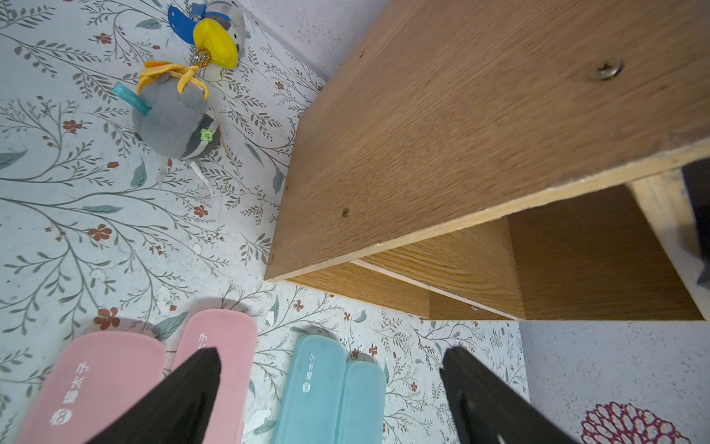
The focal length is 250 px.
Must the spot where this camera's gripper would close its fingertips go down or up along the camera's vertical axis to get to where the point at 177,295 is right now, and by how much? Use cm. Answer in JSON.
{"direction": "down", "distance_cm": 2.4}

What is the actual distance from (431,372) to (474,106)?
43.9 cm

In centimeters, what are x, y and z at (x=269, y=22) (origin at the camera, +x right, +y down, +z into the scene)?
(-12.4, -33.5, 44.8)

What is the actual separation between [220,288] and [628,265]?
46.1 cm

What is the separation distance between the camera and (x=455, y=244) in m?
0.278

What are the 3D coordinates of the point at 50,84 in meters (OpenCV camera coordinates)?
(-0.285, -0.126, 0.245)

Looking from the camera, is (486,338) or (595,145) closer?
(595,145)

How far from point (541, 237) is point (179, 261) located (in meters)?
0.460

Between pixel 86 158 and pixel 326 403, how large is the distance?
0.367m

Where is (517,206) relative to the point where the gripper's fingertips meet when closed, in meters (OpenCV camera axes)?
(0.074, -0.056, 0.007)

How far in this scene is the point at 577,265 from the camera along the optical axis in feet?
1.013

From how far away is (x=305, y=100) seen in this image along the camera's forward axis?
0.436m

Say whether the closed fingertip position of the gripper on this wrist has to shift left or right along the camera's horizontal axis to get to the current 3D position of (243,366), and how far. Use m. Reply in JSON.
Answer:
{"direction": "left", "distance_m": 0.098}

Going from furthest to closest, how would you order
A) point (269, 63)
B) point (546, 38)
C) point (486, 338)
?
point (486, 338)
point (269, 63)
point (546, 38)

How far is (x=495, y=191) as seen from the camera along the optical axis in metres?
0.107

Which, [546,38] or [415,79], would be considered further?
[415,79]

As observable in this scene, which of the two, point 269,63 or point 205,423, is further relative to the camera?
point 269,63

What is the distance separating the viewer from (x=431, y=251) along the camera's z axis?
247mm

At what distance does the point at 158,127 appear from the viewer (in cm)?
23.8

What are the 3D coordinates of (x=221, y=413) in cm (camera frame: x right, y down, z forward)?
(-11.1, 17.4, 23.7)

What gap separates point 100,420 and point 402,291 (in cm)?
37.4

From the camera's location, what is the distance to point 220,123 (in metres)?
0.336

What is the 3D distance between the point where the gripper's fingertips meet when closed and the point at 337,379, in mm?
272

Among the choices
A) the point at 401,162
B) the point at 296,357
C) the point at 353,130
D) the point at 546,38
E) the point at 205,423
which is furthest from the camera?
the point at 296,357

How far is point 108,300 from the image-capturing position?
22.8 cm

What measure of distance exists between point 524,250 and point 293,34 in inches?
20.32

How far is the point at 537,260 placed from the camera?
33.9cm
